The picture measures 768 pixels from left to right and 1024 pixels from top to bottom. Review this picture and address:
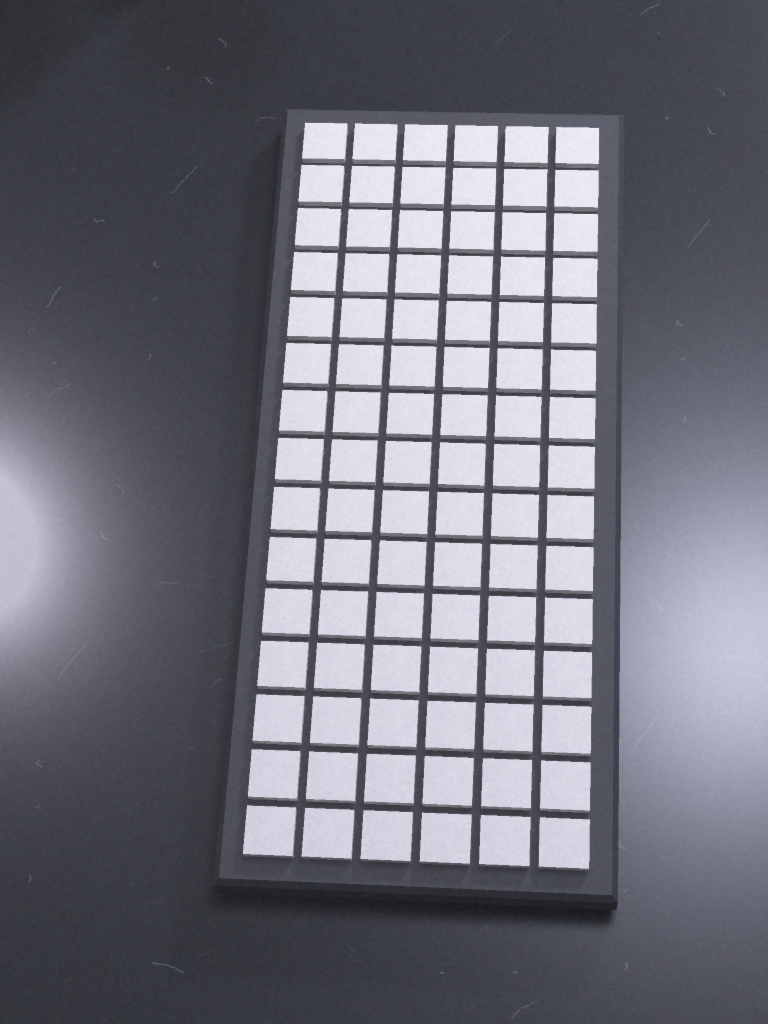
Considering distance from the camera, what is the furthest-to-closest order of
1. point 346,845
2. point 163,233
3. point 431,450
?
1. point 163,233
2. point 431,450
3. point 346,845

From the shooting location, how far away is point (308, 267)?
724 mm

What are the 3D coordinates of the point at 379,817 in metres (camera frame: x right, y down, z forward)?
(-0.001, 0.099, 0.640)

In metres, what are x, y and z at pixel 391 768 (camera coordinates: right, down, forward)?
(0.002, 0.084, 0.646)

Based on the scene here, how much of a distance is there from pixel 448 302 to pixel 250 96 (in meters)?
0.131

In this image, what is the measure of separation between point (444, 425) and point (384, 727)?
112 mm

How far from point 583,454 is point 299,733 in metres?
0.139

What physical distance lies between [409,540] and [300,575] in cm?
4.0

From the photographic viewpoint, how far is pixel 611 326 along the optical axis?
712mm

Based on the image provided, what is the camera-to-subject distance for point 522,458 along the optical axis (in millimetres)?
689

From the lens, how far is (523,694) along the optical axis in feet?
2.146

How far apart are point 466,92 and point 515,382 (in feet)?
0.455

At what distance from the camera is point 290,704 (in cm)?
65.7

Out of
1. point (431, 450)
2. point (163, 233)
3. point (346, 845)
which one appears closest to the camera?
point (346, 845)

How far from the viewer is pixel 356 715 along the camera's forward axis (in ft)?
2.145

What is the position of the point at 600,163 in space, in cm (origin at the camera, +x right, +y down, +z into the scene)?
(8.1, -13.0, 74.0)

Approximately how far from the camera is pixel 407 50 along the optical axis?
0.782 m

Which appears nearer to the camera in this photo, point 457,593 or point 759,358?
point 457,593

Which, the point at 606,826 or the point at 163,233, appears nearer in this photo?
the point at 606,826

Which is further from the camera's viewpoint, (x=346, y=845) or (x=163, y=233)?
(x=163, y=233)

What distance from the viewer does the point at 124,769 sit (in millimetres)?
668

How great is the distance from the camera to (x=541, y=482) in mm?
688

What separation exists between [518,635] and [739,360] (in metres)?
0.140
